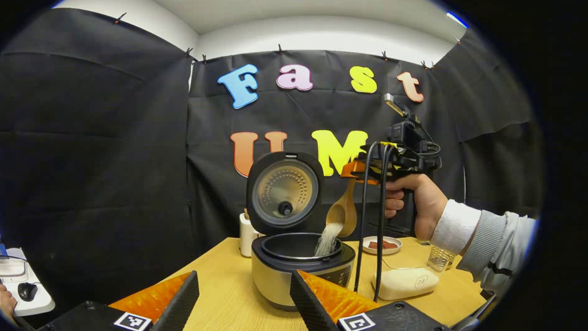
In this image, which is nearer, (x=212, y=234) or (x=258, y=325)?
(x=258, y=325)

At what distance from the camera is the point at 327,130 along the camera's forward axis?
115.7cm

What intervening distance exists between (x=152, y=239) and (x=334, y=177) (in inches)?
41.15

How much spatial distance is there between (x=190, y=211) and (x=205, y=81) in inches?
37.90

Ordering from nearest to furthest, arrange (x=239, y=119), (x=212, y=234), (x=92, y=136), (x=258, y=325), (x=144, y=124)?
(x=258, y=325) < (x=92, y=136) < (x=144, y=124) < (x=212, y=234) < (x=239, y=119)

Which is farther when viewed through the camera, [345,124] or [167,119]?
[345,124]

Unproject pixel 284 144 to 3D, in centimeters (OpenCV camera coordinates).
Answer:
(-5.4, -13.6, 113.6)

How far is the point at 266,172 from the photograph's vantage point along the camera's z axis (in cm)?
50.4

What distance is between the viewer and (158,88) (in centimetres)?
81.5

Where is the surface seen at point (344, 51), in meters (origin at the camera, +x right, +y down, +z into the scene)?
(0.415, -0.937, 1.192)

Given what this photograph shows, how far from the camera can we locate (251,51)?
4.095 feet

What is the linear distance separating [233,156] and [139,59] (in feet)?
2.771

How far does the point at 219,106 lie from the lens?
1.117 metres

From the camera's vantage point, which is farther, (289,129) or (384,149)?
(289,129)

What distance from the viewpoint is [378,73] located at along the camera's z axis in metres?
1.189

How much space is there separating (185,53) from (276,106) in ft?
2.485

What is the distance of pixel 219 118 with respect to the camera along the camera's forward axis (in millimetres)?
1105

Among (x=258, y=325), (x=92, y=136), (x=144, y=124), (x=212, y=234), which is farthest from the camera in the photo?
(x=212, y=234)

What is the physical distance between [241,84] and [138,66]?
25.36 inches

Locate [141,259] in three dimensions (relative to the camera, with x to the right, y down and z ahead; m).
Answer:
(-0.699, 0.493, 0.623)

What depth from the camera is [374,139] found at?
114.9 centimetres

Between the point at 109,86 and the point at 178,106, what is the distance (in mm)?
470

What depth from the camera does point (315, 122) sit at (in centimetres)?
116.0
